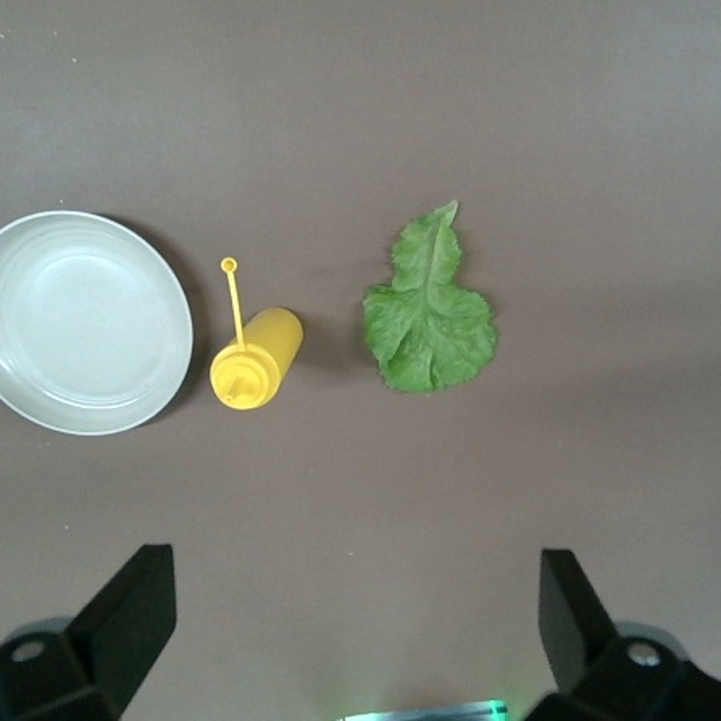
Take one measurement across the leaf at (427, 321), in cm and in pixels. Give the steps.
Real size ≈ 14.2 cm
Edges: (400, 235), (447, 385)
Apparent size = √((447 - 400)² + (385 - 235)²) = 157 px
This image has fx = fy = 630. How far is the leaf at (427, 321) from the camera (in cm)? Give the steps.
Depth = focal length × real size / apparent size = 630 × 14.2 / 157 = 57.0 cm
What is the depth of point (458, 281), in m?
0.556
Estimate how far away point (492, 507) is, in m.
0.607
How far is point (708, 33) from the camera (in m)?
0.510
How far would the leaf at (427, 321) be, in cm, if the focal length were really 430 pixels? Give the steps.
Depth = focal length × real size / apparent size = 430 × 14.2 / 157 = 38.9 cm
